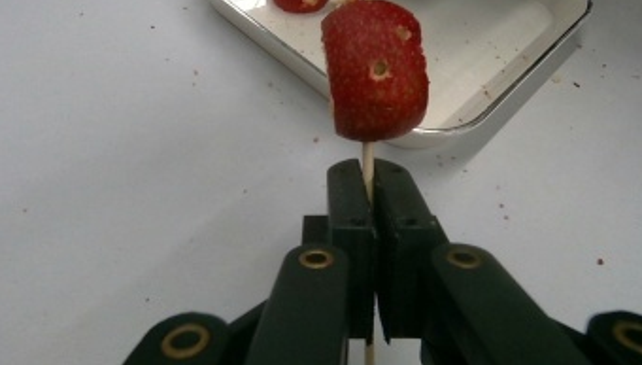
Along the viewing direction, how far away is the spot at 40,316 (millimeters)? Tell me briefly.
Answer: 114 millimetres from the camera.
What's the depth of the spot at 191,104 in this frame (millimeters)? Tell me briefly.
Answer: That's 157 millimetres.
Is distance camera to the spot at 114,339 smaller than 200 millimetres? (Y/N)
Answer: Y
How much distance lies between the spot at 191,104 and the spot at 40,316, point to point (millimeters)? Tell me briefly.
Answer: Roughly 85 millimetres.
